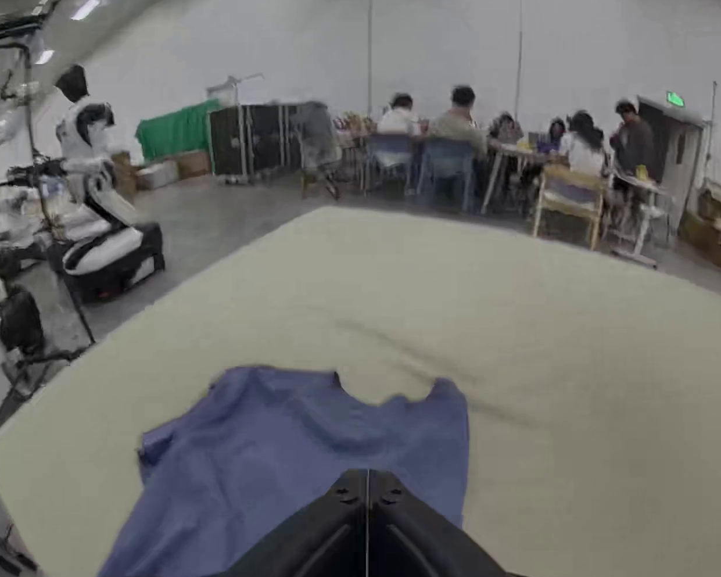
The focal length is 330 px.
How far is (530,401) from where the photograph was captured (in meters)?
0.45

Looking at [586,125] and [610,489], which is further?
[586,125]

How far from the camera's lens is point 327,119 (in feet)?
10.65

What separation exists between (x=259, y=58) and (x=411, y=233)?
6.84 metres

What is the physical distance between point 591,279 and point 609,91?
551.8 cm

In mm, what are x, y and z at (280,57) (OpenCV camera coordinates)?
(-1589, -4666, 5519)

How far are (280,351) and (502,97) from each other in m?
5.76

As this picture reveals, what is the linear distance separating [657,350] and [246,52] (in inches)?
310.59

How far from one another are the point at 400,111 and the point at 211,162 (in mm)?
3189

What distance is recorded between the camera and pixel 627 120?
98.68 inches

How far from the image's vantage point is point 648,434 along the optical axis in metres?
0.36

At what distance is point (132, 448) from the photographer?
36.5 centimetres

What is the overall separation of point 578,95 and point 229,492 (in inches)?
247.14

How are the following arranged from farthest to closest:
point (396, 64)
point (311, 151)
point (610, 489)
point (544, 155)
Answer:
point (396, 64)
point (311, 151)
point (544, 155)
point (610, 489)

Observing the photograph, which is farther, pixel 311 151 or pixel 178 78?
pixel 178 78

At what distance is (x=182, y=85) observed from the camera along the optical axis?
248.92 inches

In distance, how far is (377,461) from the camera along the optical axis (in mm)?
361

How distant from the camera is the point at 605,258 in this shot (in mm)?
1027

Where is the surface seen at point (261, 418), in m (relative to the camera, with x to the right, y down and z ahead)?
(-0.137, 0.176, 0.416)

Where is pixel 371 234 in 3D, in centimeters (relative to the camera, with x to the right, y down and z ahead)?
(3.7, -18.3, 110.7)

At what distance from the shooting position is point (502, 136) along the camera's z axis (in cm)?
371.3

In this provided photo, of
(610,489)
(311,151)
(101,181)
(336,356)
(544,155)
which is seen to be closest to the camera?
(610,489)
